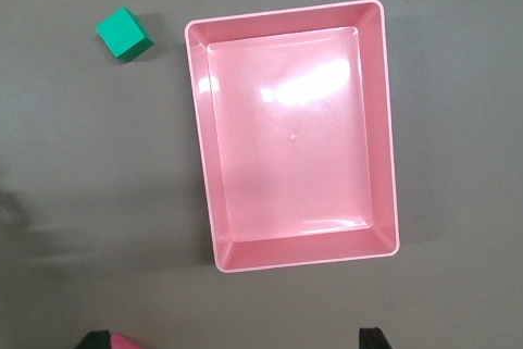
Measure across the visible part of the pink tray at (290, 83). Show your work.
Real size ≈ 32.4 cm
Edges: (283, 11), (309, 262)
Size in pixels = √((309 − 283)² + (262 − 11)²) = 252 px
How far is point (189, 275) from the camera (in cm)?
65.8
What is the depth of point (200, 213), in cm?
64.2
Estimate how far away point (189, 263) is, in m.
0.655
